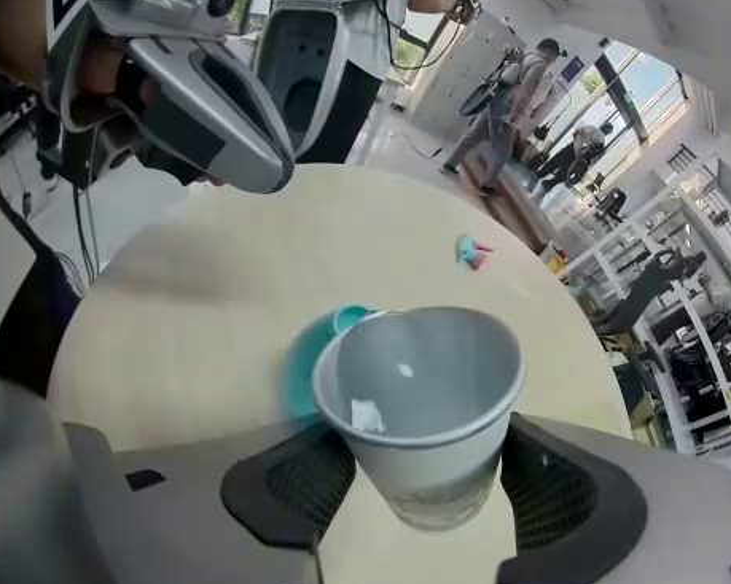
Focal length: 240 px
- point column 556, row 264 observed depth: 177.9 cm
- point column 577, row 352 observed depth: 39.2 cm
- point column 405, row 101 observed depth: 315.7 cm
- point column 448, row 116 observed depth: 290.9 cm
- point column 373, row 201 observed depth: 42.5 cm
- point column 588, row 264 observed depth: 166.5 cm
